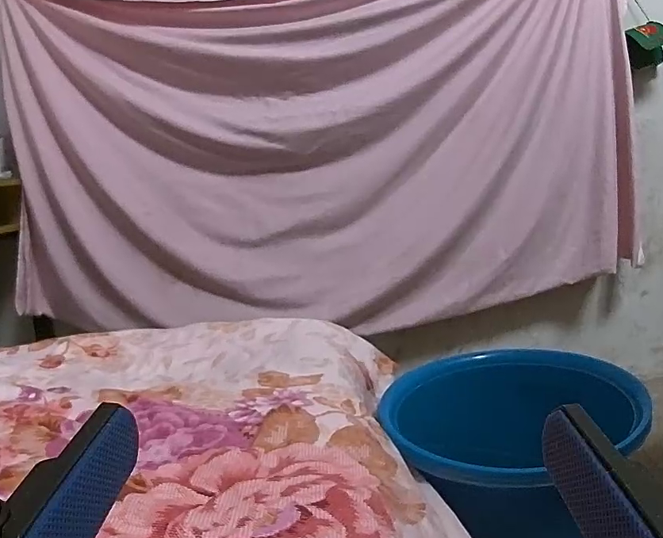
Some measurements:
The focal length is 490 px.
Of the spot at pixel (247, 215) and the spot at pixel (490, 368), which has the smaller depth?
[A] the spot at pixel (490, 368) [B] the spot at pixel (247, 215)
[A]
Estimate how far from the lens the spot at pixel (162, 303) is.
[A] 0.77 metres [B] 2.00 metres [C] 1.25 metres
[C]
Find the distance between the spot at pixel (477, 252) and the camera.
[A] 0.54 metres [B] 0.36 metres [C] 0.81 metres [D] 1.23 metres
[D]
